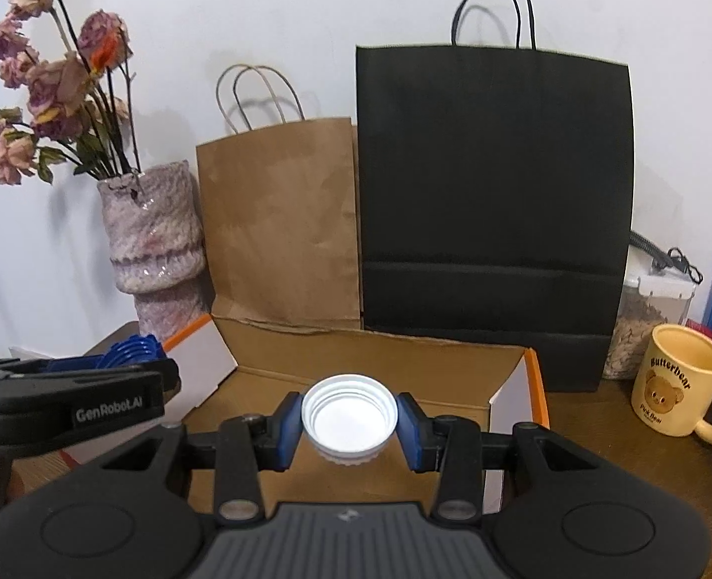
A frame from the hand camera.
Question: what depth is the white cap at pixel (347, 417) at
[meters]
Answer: Looks like 0.137 m.

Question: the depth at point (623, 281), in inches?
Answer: Roughly 11.2 in from the viewpoint.

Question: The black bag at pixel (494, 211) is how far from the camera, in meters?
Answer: Maybe 0.302 m.

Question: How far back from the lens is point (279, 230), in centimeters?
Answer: That's 39.8 cm.

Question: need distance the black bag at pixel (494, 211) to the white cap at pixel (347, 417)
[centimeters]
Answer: Just about 23.7 cm.

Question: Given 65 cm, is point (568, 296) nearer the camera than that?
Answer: Yes

